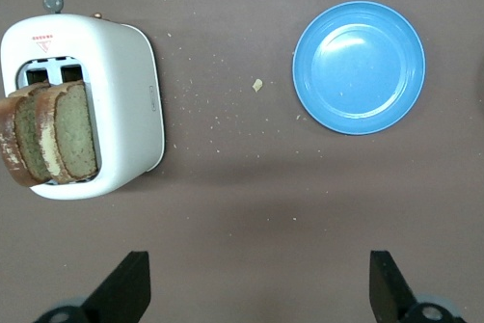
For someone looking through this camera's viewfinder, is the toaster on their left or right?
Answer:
left
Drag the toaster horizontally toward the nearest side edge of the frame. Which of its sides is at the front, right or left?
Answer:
left
